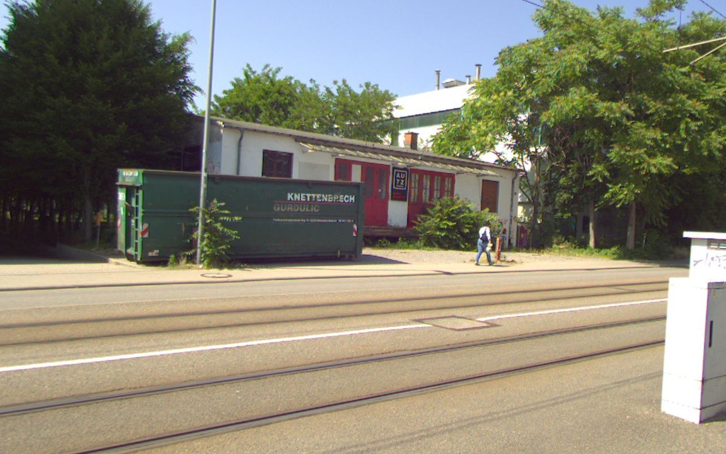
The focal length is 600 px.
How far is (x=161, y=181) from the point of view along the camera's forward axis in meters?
15.5

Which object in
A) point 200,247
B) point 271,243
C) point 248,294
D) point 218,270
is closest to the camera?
point 248,294

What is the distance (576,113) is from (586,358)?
27.0 meters

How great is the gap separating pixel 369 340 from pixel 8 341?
3.68m

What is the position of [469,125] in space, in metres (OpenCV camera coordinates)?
(5.88, -5.41, 33.19)

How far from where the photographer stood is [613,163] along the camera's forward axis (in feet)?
99.9

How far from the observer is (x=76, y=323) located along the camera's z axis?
6921 mm

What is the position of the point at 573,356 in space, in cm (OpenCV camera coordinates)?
(225, 134, 637)

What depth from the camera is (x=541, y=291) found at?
39.6 ft

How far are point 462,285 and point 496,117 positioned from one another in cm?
2108

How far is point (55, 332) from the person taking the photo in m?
6.45

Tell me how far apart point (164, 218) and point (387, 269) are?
20.2 feet

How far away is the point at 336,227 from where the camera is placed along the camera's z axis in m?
19.0

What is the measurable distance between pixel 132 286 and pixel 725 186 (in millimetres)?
34802

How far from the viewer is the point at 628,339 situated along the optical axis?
736 centimetres

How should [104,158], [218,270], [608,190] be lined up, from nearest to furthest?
1. [218,270]
2. [104,158]
3. [608,190]

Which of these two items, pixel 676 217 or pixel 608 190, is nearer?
pixel 608 190

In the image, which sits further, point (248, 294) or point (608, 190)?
point (608, 190)

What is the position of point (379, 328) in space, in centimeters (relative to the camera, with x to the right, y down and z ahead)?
(20, 119, 720)

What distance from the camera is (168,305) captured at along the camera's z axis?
8.25 metres

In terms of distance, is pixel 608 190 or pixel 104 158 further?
pixel 608 190

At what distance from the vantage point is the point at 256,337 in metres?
6.37

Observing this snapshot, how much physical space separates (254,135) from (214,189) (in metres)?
6.92
